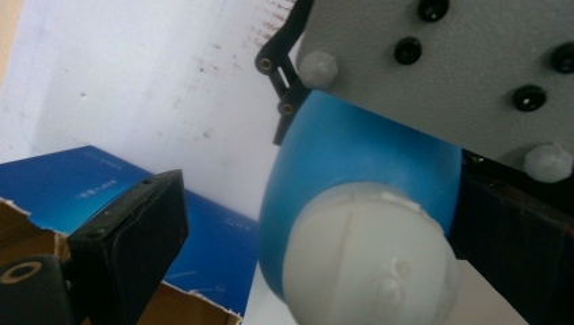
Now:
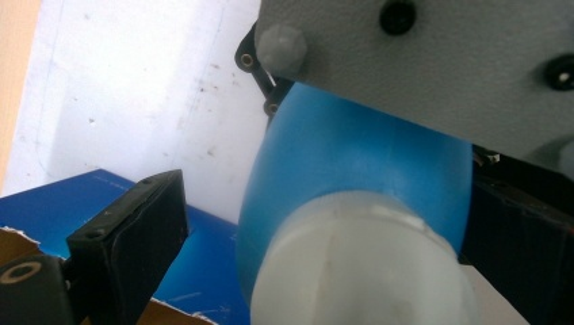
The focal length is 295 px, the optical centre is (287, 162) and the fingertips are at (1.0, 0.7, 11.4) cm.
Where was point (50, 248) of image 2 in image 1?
[42, 219]
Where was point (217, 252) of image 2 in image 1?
[211, 234]
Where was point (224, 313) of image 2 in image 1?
[218, 292]
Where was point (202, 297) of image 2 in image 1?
[198, 275]
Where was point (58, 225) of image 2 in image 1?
[49, 199]
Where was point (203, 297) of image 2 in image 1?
[199, 275]
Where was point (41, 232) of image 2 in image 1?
[31, 204]
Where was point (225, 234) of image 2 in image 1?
[219, 218]
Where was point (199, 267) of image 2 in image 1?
[194, 247]
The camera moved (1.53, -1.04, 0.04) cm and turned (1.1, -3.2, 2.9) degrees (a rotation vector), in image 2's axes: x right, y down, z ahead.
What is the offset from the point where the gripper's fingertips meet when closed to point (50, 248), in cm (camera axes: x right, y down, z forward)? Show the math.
Same point in image 1: (42, 219)
Lens distortion: small
With the camera's turn undone = (42, 219) rotated by (-1.1, 3.2, -2.9) degrees = (71, 234)
Shift in x = 71 − 50 = 21 px
Pixels from centre = 71 − 287 = -216 px
Depth = (focal length × move right − pixels from centre × move ahead) / shift = (295 × 1.53 − (-216) × 0.04) / 21 = (451.35 − (-8.64)) / 21 = 459.99 / 21 = 21.9 cm
Right of the camera ≈ -17.8 cm
Down from the camera ≈ 6.4 cm
From the fingertips = (right, down, depth) − fingertips = (-17.8, 6.4, 21.9) − (1.0, 0.7, 11.4) = (-18.8, 5.7, 10.5) cm
Between the fingers? no
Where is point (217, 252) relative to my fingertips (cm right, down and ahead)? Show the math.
Same point in image 1: (211, 234)
Lens distortion: small
With the camera's turn undone = (211, 234) rotated by (-1.1, 3.2, -2.9) degrees = (232, 242)
Shift in x = 232 − 217 = 15 px
Pixels from centre = 232 − 287 = -55 px
Depth = (focal length × move right − pixels from centre × move ahead) / shift = (295 × 1.53 − (-55) × 0.04) / 15 = (451.35 − (-2.2)) / 15 = 453.55 / 15 = 30.2 cm
Right of the camera = (x − centre x) × depth / focal length = (217 − 287) × 30.2 / 295 = -7.2 cm
Down from the camera = (y − centre y) × depth / focal length = (252 − 162) × 30.2 / 295 = 9.2 cm
From the fingertips = (right, down, depth) − fingertips = (-7.2, 9.2, 30.2) − (1.0, 0.7, 11.4) = (-8.2, 8.5, 18.8) cm
Between the fingers? no
